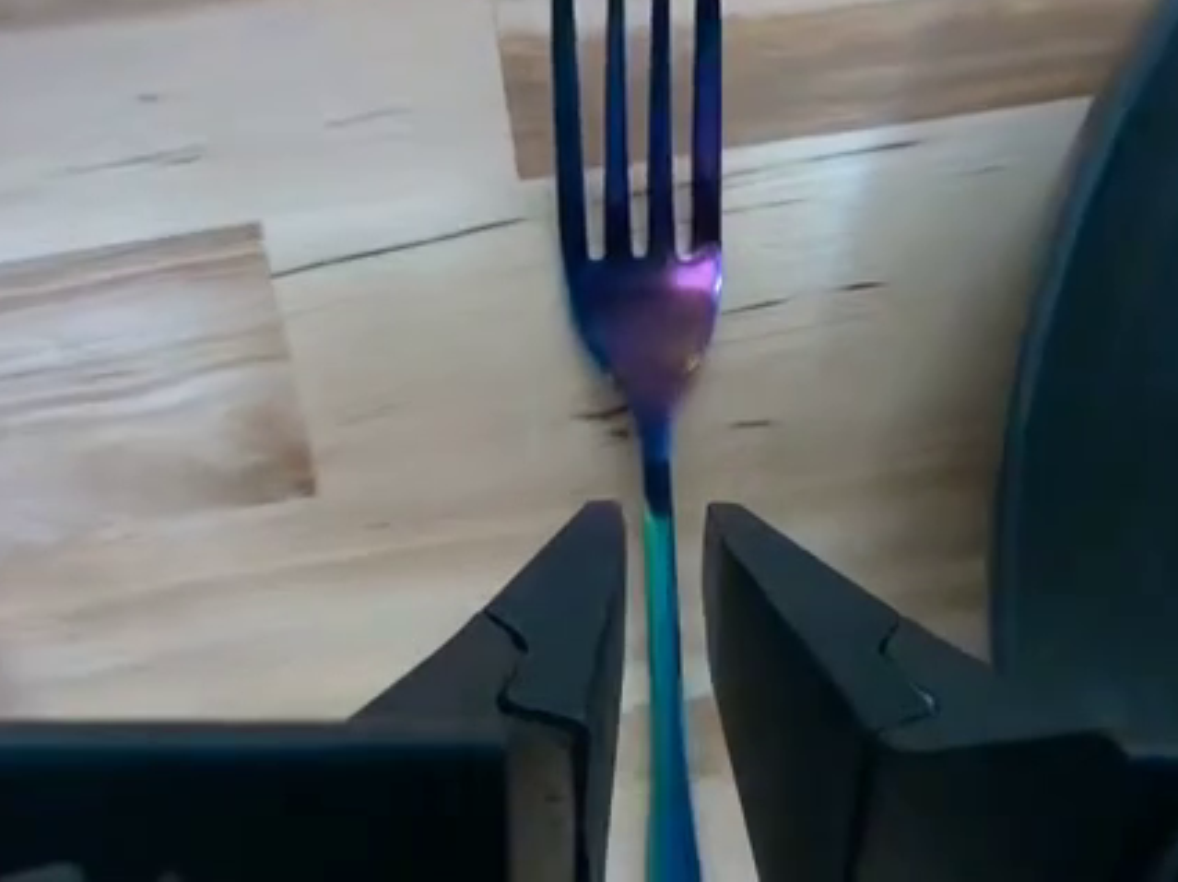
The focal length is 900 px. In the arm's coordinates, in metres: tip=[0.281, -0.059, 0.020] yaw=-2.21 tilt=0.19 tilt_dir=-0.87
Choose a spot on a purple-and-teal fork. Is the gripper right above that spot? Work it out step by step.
Purple-and-teal fork: at (645, 302)
Going straight down, the gripper lands at: (651, 478)
Gap right in the image ≈ -0.002 m
Gap up in the image ≈ 0.027 m
Image right, in the arm's axes = (cos(yaw), sin(yaw)) = (cos(-2.21), sin(-2.21)) = (-0.597, -0.803)
Image up, in the arm's axes = (-sin(yaw), cos(yaw)) = (0.803, -0.597)
Move = gap right × image right + gap up × image up = -0.002 × (-0.597, -0.803) + 0.027 × (0.803, -0.597) = (0.023, -0.015) m
Target = tip + move = (0.281, -0.059) + (0.023, -0.015) = (0.304, -0.074) m
Distance to move = √(0.023² + (-0.015)²) = 0.027 m
Lined up (within 0.02 m)? 0.027 ≥ 0.02, so no
